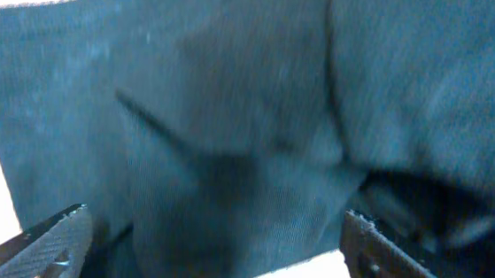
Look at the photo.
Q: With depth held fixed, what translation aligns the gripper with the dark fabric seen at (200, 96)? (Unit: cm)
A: left by 0.9 centimeters, then up by 1.6 centimeters
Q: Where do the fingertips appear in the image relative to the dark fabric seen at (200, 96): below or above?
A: below
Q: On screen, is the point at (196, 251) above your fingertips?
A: no
